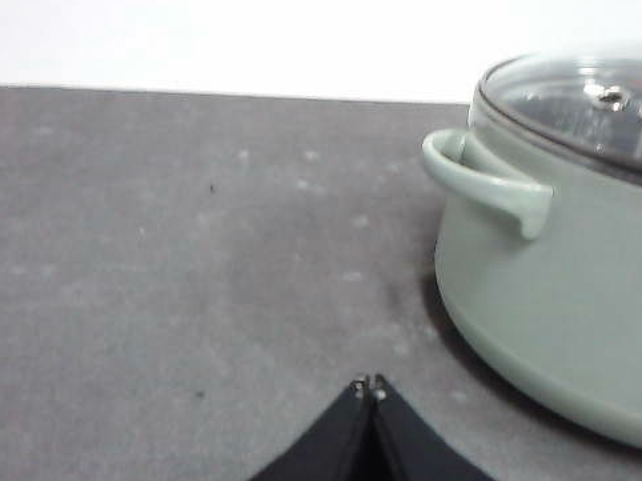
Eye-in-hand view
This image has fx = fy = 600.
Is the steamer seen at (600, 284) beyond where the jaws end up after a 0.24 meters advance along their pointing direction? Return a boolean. False
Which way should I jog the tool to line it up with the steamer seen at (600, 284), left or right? right
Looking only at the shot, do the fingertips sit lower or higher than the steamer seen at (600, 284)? Lower
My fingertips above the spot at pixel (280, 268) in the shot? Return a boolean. False
